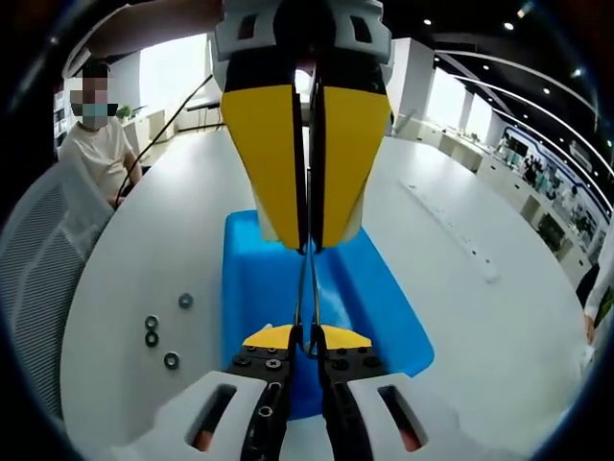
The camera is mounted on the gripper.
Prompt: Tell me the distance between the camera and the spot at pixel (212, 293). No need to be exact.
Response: The depth of the spot at pixel (212, 293) is 7 inches.

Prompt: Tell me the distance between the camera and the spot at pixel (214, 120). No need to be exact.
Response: The depth of the spot at pixel (214, 120) is 134 inches.

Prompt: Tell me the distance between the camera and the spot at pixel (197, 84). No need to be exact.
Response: The depth of the spot at pixel (197, 84) is 107 inches.

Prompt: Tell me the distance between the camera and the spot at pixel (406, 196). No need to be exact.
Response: The depth of the spot at pixel (406, 196) is 14 inches.

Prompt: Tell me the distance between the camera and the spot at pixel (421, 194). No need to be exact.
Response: The depth of the spot at pixel (421, 194) is 15 inches.

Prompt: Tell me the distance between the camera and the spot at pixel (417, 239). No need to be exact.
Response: The depth of the spot at pixel (417, 239) is 10 inches.

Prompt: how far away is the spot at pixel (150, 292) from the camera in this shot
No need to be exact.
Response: The distance between the lens and the spot at pixel (150, 292) is 6 inches.

